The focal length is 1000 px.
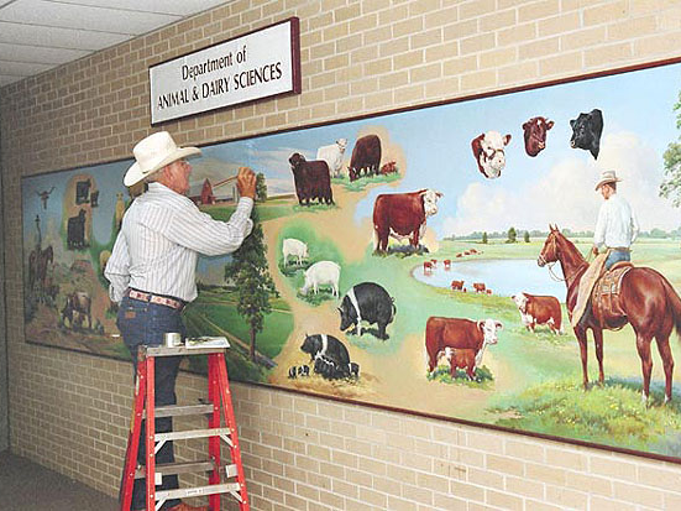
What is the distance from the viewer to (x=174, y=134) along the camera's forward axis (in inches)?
232

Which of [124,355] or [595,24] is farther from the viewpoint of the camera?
[124,355]

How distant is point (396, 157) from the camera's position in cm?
431

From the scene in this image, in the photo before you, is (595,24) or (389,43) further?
(389,43)

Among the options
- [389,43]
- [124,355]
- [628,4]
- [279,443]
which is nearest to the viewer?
[628,4]

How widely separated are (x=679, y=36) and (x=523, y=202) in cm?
85

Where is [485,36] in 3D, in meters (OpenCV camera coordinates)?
(0.56, -0.85, 3.89)

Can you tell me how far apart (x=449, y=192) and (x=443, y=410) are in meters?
0.90

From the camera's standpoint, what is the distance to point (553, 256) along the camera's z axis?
12.0ft

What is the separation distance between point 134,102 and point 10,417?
10.6 ft

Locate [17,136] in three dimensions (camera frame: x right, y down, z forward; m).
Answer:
(-2.51, -0.92, 7.82)

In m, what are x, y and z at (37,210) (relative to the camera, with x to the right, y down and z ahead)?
(-2.27, -0.33, 7.52)

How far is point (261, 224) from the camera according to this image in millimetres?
5177

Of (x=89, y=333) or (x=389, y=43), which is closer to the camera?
(x=389, y=43)

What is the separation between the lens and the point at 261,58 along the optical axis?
16.7 ft

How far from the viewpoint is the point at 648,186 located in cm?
332

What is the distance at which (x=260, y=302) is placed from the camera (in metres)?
5.21

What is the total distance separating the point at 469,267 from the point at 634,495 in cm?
108

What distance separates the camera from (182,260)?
5158 millimetres

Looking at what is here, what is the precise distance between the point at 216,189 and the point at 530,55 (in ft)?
7.65

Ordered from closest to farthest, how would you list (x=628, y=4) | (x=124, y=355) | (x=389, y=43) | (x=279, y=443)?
1. (x=628, y=4)
2. (x=389, y=43)
3. (x=279, y=443)
4. (x=124, y=355)

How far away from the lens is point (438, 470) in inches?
165

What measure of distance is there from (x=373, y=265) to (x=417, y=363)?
50 centimetres
